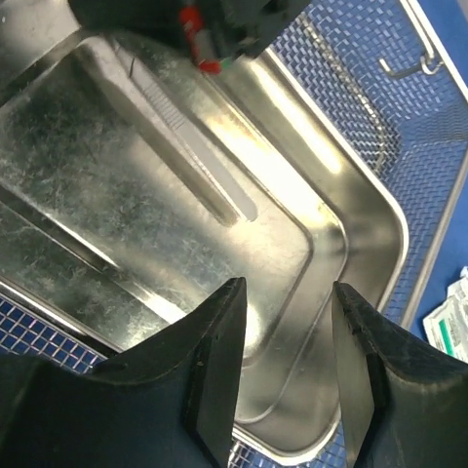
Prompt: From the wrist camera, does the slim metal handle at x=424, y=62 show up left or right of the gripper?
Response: Right, that's it.

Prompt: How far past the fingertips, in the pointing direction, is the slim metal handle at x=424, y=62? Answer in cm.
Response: About 18.7 centimeters, forward only.

